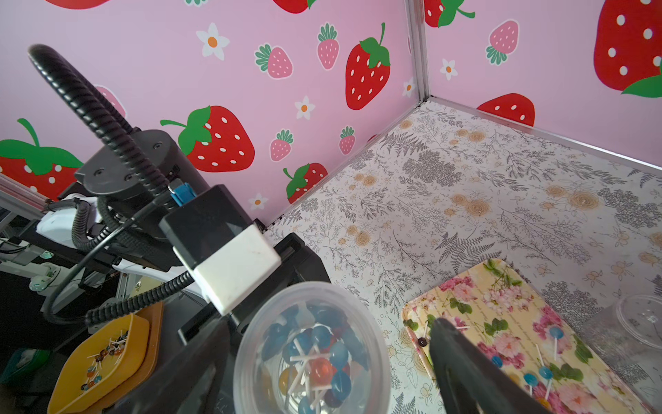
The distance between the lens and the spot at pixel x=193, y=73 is 51.7 centimetres.
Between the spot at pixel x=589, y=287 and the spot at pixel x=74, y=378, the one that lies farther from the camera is the spot at pixel x=74, y=378.
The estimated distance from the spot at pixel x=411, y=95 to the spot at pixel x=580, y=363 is 77.6 centimetres.
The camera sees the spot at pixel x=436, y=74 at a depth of 75.6 centimetres.
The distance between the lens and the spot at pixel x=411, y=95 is 84.2 centimetres.
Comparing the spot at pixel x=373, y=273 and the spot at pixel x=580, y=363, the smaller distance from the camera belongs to the spot at pixel x=580, y=363.
